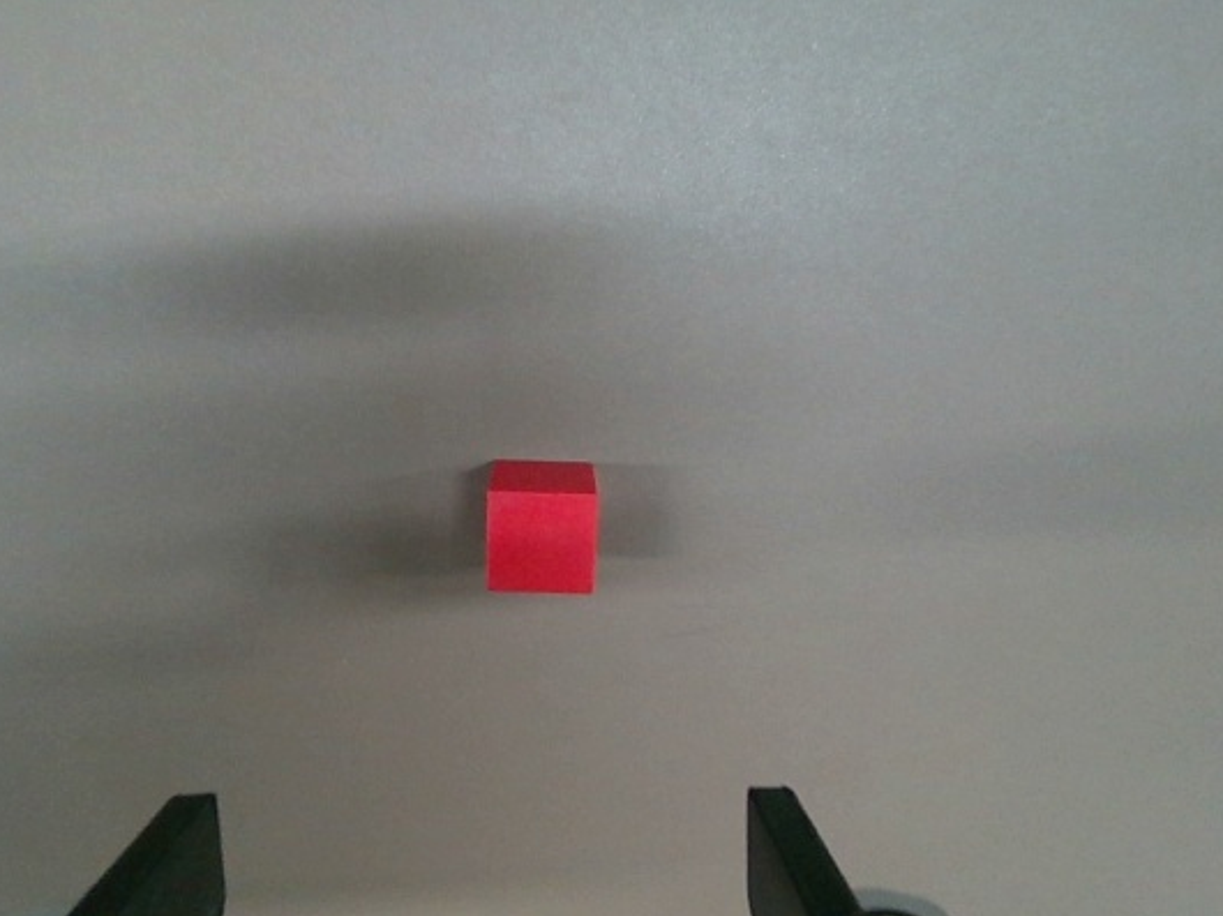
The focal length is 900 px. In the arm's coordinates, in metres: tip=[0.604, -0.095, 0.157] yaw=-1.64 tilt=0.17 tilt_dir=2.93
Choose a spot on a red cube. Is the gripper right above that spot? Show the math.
Red cube: pixel (543, 501)
Going straight down, the gripper lands at: (517, 551)
Error right in the picture ≈ 0.009 m
Error up in the picture ≈ 0.017 m
Picture right, in the arm's axes = (cos(yaw), sin(yaw)) = (cos(-1.64), sin(-1.64)) = (-0.069, -0.998)
Picture up, in the arm's axes = (-sin(yaw), cos(yaw)) = (0.998, -0.069)
Move = error right × picture right + error up × picture up = 0.009 × (-0.069, -0.998) + 0.017 × (0.998, -0.069) = (0.016, -0.010) m
New position = tip + move = (0.604, -0.095) + (0.016, -0.010) = (0.620, -0.105) m
Distance to move = √(0.016² + (-0.010)²) = 0.019 m
Lined up (within 0.02 m)? 0.019 < 0.02, so yes
